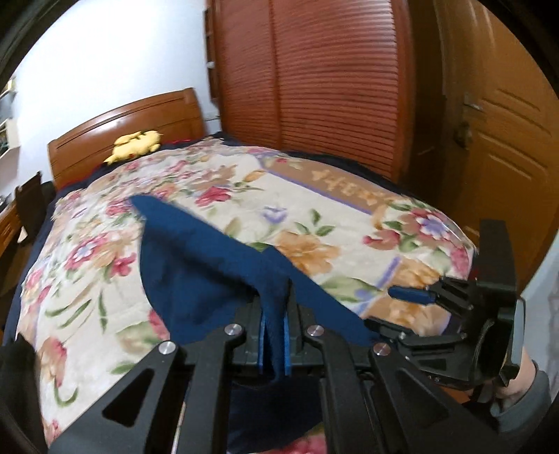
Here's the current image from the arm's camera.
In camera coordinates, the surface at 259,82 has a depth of 103.0 cm.
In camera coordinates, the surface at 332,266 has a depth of 41.7 cm.
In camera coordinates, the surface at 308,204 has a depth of 61.1 cm.
